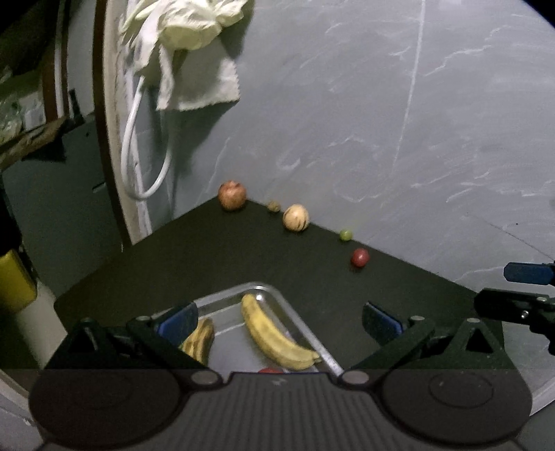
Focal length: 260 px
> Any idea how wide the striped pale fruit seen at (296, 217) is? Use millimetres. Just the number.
53
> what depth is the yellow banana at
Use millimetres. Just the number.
279
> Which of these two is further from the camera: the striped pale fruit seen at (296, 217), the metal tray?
striped pale fruit
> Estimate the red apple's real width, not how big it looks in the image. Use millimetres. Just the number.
62
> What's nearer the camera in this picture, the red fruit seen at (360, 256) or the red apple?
red fruit
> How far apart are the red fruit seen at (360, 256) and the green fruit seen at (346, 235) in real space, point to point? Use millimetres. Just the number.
74
